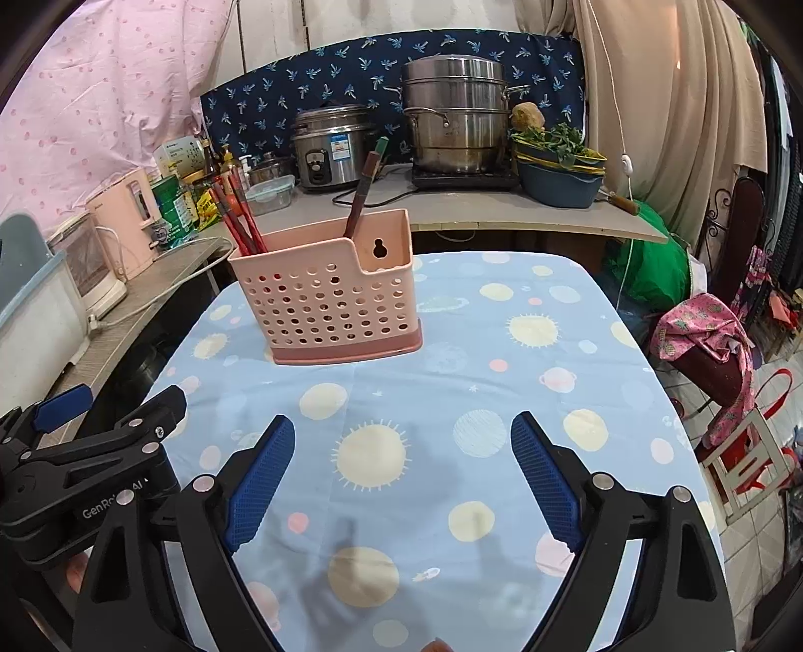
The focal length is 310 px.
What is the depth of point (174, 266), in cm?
51.9
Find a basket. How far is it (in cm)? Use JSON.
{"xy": [327, 297], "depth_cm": 30.2}
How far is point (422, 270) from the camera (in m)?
0.49
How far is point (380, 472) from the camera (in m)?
0.25
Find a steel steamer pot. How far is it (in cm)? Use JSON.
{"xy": [455, 96], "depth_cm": 55.6}
